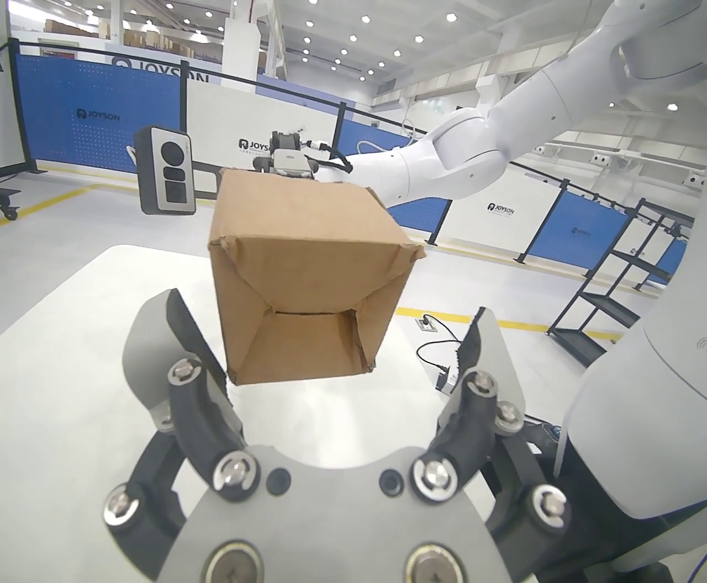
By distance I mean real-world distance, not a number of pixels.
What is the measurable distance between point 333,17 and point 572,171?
5.05m

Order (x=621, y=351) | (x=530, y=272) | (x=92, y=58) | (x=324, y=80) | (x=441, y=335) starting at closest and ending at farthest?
(x=621, y=351) < (x=441, y=335) < (x=92, y=58) < (x=530, y=272) < (x=324, y=80)

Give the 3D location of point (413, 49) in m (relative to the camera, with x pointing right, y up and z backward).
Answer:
(1.467, 4.758, -4.813)

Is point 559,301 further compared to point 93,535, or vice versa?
point 559,301

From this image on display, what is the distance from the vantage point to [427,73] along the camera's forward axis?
5022mm

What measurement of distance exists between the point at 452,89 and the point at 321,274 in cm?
681.3

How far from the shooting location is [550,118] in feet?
1.02

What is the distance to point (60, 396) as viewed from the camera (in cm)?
25.7

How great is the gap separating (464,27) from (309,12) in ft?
9.12

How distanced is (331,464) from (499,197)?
3.85 m

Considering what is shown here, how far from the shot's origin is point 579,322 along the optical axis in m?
2.28

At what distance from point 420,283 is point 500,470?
2356 millimetres

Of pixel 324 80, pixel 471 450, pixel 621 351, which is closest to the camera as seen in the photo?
pixel 471 450

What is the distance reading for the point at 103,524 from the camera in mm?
185

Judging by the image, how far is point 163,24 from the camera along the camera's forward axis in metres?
3.49

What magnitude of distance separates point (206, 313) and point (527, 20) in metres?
6.34

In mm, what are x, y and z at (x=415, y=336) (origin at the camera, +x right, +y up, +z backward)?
(484, -250, -1653)

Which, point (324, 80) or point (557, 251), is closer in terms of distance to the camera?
point (557, 251)

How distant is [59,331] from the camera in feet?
1.05

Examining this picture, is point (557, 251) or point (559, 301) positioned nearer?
point (559, 301)

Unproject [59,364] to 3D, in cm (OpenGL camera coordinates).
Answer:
(-32.3, -7.9, -28.4)

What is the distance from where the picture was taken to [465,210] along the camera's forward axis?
10.827ft

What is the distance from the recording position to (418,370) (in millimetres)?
456
